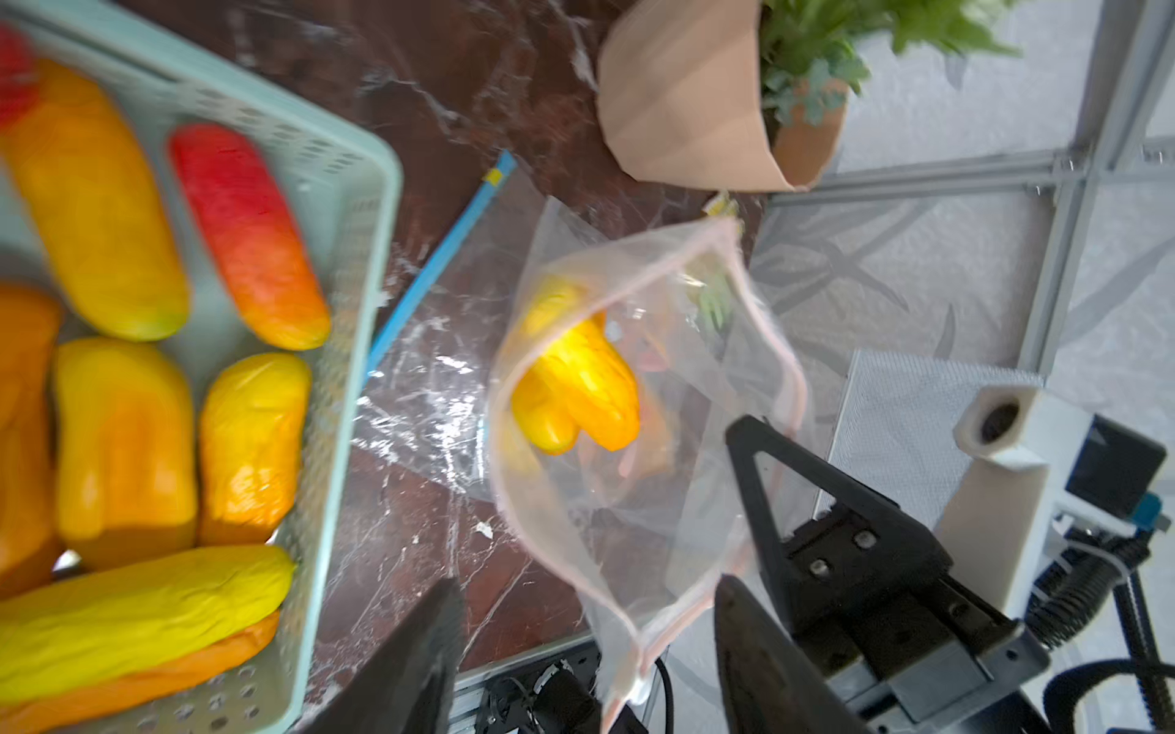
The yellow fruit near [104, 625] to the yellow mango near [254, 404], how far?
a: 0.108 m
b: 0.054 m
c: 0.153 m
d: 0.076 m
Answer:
a
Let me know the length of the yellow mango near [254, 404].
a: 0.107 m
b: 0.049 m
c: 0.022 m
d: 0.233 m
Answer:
a
